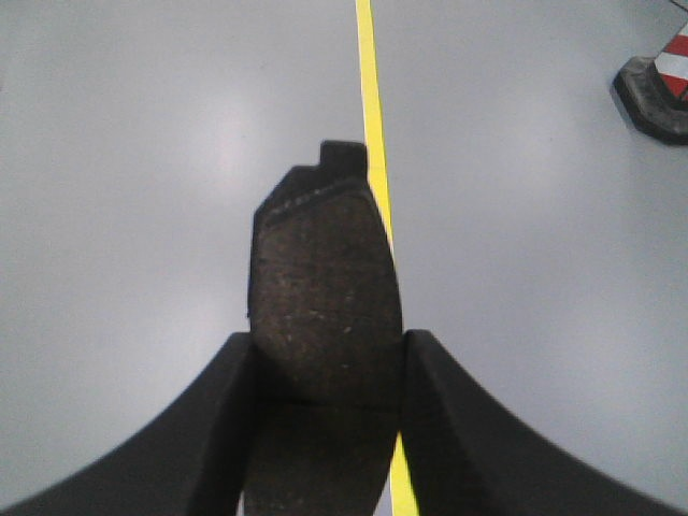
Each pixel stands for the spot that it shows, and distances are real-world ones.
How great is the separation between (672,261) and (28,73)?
1.921m

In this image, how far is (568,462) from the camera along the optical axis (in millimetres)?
73

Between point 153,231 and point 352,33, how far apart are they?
3.146 feet

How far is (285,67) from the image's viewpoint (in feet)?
5.492

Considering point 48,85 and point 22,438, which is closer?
point 22,438

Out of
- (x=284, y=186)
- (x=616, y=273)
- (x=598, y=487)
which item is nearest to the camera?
(x=598, y=487)

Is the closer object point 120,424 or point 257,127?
point 120,424

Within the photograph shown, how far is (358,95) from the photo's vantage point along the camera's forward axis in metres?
1.609

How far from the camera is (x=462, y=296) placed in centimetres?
127.3

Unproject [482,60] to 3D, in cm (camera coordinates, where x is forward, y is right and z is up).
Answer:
(177.3, 50.3, 58.2)

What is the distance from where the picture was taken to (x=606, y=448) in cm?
109.3

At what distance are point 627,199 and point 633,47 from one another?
718 millimetres

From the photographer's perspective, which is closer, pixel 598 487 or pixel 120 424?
pixel 598 487

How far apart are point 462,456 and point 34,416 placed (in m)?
1.226

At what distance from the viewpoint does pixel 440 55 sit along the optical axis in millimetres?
1776

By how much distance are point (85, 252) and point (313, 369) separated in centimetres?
131.1

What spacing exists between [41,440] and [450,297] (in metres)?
0.929

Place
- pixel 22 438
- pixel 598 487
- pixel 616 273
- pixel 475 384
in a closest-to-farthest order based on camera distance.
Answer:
pixel 598 487 → pixel 475 384 → pixel 22 438 → pixel 616 273

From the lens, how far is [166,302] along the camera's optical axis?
3.984 feet

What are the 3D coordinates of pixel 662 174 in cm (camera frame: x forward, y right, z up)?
(152.6, 95.3, 17.2)

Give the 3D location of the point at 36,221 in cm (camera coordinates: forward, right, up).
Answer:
(132.8, -74.4, 3.0)

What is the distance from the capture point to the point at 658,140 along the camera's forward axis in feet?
5.254

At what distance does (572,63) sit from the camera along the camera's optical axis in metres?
1.787
